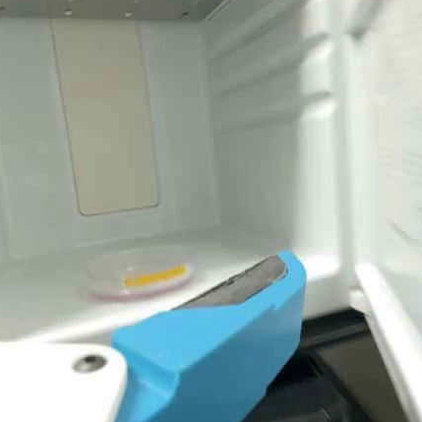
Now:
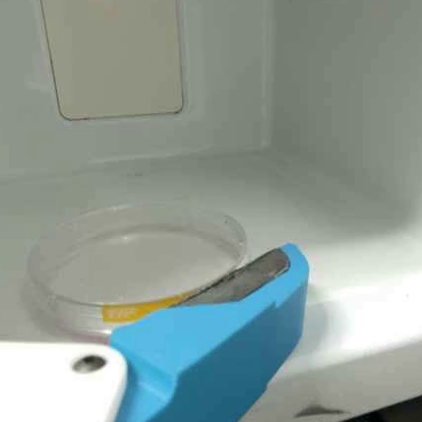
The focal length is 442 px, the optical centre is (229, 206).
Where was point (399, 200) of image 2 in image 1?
[287, 237]
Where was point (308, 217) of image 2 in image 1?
[237, 253]
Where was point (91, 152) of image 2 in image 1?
[99, 236]
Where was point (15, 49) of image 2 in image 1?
[51, 173]
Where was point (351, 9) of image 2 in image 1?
[252, 135]
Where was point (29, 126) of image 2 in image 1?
[58, 221]
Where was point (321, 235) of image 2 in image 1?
[242, 259]
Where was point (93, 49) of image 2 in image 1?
[101, 169]
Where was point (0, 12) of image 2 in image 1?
[43, 151]
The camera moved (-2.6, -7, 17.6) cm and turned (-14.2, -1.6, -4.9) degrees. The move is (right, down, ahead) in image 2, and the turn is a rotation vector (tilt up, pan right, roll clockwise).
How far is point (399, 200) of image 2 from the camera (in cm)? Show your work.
Same point in image 1: (287, 237)
Lens distortion: small
Corrected for the turn = (287, 237) rotated by (14.2, 1.6, 4.9) degrees = (302, 132)
Disparity in x = 302 − 399 = -97 px
Pixels from centre = 302 − 229 = 73 px
Depth = (focal length × move right − pixels from centre × move ahead) ÷ disparity = (442 × (-2.6) − 73 × 17.6) ÷ (-97) = (-1149.2 − 1284.8) ÷ (-97) = -2434 ÷ (-97) = 25.1 cm
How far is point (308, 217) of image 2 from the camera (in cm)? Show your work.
Same point in image 1: (237, 253)
Lens distortion: small
Corrected for the turn = (237, 253) rotated by (14.2, 1.6, 4.9) degrees = (250, 144)
Disparity in y = 144 − 217 = -73 px
Pixels from centre = 144 − 206 = -62 px
Depth = (focal length × move down − pixels from centre × move ahead) ÷ disparity = (442 × (-7) − (-62) × 17.6) ÷ (-73) = (-3094 − (-1091.2)) ÷ (-73) = -2002.8 ÷ (-73) = 27.4 cm
